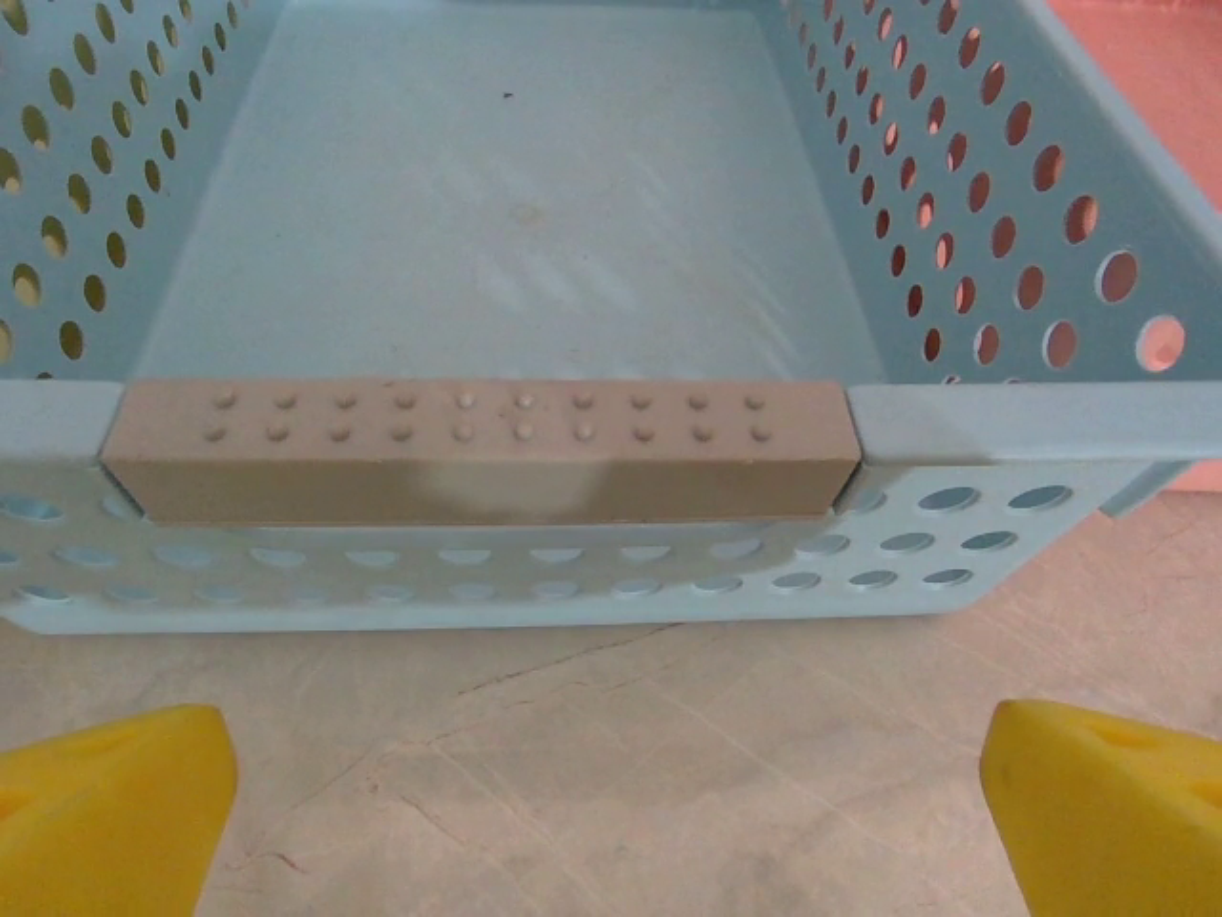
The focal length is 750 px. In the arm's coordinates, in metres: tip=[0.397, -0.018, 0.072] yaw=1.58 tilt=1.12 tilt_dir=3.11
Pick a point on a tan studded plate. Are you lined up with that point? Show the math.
Tan studded plate: pixel (480, 449)
Going straight down, the gripper lands at: (583, 837)
Gap right in the picture ≈ -0.016 m
Gap up in the picture ≈ 0.024 m
Picture right, in the arm's axes = (cos(yaw), sin(yaw)) = (cos(1.58), sin(1.58)) = (-0.009, 1.000)
Picture up, in the arm's axes = (-sin(yaw), cos(yaw)) = (-1.000, -0.009)
Move = gap right * picture right + gap up * picture up = -0.016 * (-0.009, 1.000) + 0.024 * (-1.000, -0.009) = (-0.024, -0.016) m
Goal = tip + move = (0.397, -0.018) + (-0.024, -0.016) = (0.373, -0.034) m
Distance to move = sqrt((-0.024)^2 + (-0.016)^2) = 0.029 m
Lined up (within 0.02 m)? 0.029 >= 0.02, so no
